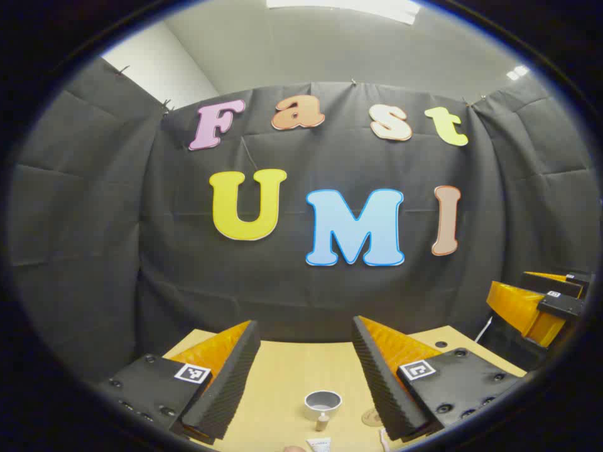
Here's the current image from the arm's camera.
Operator: what is distance between the wooden desktop at column 292, row 371 and the spot at pixel column 237, row 285
(Unit: mm) Tell me briefly.
Robot: approx 374 mm
Operator: what is distance between the spot at pixel column 294, row 290 and the spot at pixel column 324, row 310
(Unit: mm) Tell me briefly.
Robot: approx 128 mm
Operator: what is distance between the spot at pixel column 321, row 127 and the spot at pixel column 431, row 136
(Unit: mm) Tell me briefly.
Robot: approx 437 mm
Operator: what is distance between the spot at pixel column 304, row 160 and the spot at pixel column 223, row 159
(Unit: mm) Tell me briefly.
Robot: approx 310 mm
Operator: Which of these is closer to the viewer: the wooden desktop at column 292, row 371 or the spot at pixel column 304, row 160? Tell me briefly.
Robot: The closer one is the wooden desktop at column 292, row 371.
Operator: Depth reading at the spot at pixel column 294, row 290 in mm? Tell me briefly.
Robot: 627 mm or so.
